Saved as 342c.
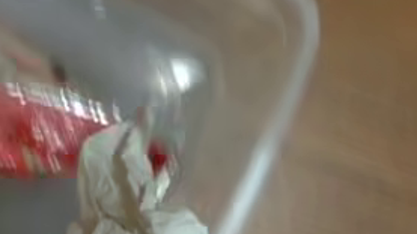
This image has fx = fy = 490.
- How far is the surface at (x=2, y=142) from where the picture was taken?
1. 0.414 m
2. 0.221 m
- 2. 0.221 m
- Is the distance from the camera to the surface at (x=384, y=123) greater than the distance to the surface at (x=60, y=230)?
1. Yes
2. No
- 1. Yes
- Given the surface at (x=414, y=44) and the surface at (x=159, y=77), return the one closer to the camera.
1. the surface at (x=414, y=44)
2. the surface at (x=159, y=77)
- 2. the surface at (x=159, y=77)
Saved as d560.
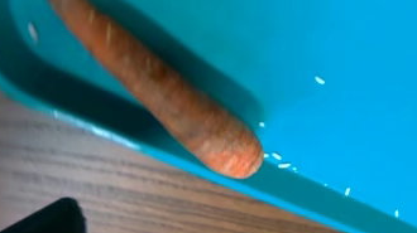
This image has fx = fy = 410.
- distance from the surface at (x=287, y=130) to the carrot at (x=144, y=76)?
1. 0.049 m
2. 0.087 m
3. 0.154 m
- 2. 0.087 m
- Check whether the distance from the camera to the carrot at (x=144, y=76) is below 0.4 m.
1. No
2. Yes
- 2. Yes
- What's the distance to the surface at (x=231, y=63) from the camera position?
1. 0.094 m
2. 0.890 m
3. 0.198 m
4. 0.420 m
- 3. 0.198 m
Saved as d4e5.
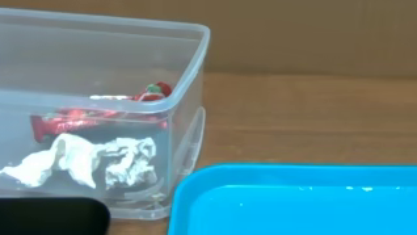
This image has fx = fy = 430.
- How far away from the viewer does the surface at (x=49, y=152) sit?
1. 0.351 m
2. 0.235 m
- 1. 0.351 m
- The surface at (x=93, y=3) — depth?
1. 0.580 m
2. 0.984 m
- 1. 0.580 m
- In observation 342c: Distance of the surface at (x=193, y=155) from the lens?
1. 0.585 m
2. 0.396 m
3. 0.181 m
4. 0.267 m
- 4. 0.267 m
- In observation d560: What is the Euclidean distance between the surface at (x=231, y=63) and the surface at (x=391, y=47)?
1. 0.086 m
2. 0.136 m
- 1. 0.086 m
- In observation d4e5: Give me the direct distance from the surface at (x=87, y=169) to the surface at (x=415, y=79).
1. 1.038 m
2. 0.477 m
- 2. 0.477 m
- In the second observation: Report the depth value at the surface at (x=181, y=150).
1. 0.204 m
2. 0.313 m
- 1. 0.204 m
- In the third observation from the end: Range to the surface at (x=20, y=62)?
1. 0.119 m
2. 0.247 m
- 2. 0.247 m
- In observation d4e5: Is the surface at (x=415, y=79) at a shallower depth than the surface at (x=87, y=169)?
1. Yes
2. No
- 2. No
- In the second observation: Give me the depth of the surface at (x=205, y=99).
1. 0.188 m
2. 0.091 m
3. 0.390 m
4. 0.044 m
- 1. 0.188 m
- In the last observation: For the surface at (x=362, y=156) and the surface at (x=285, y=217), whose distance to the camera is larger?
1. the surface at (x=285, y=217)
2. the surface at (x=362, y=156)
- 2. the surface at (x=362, y=156)
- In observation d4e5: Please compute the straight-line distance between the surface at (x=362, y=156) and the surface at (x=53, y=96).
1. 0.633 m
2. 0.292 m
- 2. 0.292 m
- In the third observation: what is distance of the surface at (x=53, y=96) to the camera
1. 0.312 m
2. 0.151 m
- 1. 0.312 m
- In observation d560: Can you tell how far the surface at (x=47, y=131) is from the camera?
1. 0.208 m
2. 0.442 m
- 1. 0.208 m
